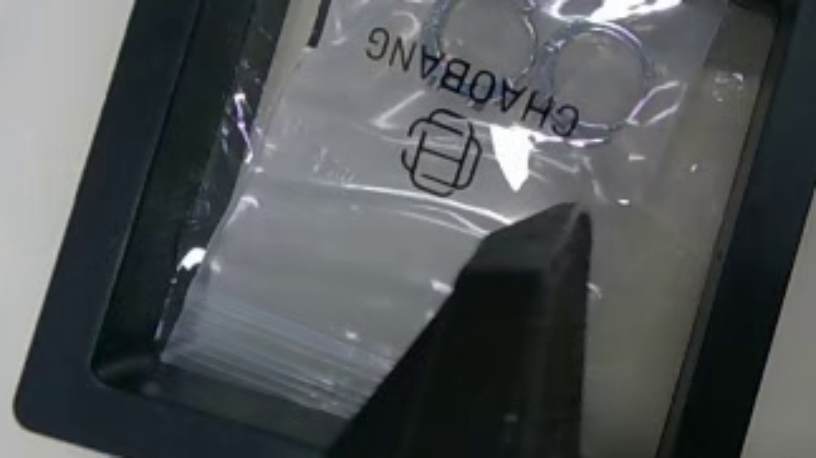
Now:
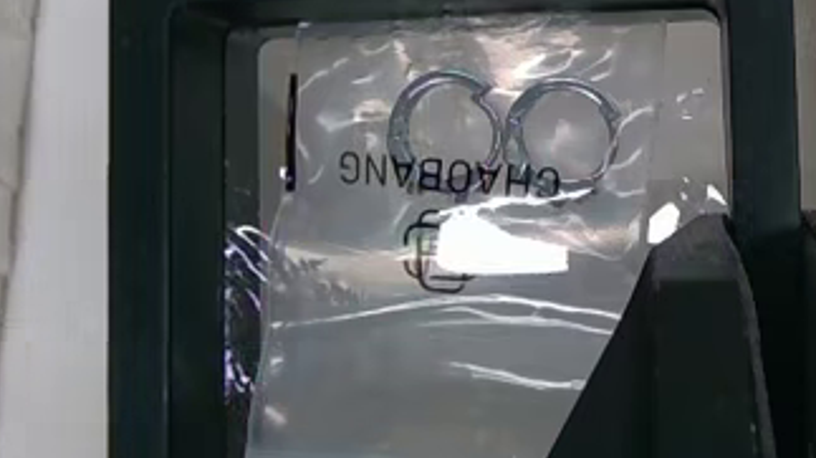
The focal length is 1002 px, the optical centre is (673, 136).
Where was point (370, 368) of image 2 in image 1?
moved
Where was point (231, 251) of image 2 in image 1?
moved
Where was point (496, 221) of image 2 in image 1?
moved
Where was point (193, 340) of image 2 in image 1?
on the gripper
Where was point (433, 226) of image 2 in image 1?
moved
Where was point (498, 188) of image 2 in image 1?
moved
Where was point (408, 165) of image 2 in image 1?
moved
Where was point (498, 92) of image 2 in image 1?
moved
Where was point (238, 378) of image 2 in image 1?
moved
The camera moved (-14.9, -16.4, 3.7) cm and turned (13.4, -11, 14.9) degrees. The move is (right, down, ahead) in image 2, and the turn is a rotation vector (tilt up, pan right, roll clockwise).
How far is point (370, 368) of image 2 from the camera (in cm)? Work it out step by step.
In image 1: it moved, so can't triangulate
Estimated depth ≈ 10.0 cm
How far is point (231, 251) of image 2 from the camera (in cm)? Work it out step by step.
In image 1: it moved, so can't triangulate
Estimated depth ≈ 10.2 cm
